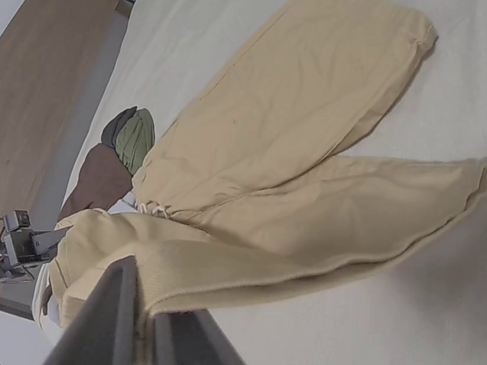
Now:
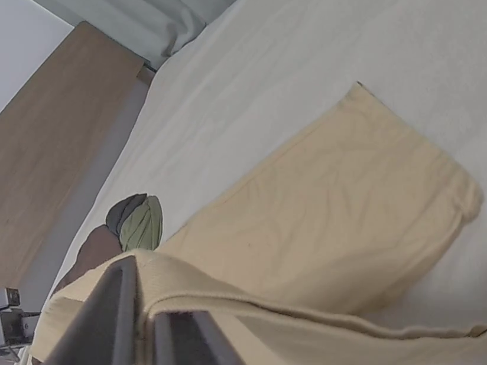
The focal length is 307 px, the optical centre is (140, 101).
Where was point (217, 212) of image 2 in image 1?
[202, 101]
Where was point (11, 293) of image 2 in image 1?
[21, 215]
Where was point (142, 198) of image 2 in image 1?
[133, 111]
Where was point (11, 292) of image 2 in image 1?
[21, 214]
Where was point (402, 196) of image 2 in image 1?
[363, 46]
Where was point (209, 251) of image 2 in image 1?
[198, 135]
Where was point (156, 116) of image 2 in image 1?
[139, 40]
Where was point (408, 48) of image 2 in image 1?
out of view
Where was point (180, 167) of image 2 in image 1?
[166, 77]
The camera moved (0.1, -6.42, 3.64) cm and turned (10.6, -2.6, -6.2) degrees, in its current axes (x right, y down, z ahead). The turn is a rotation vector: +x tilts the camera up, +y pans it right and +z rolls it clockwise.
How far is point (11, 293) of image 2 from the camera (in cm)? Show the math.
Same point in image 1: (21, 215)
Lens distortion: too large to triangulate
Estimated depth ≈ 49.4 cm
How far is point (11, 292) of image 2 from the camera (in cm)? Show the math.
Same point in image 1: (21, 214)
Lens distortion: too large to triangulate
Estimated depth ≈ 49.4 cm
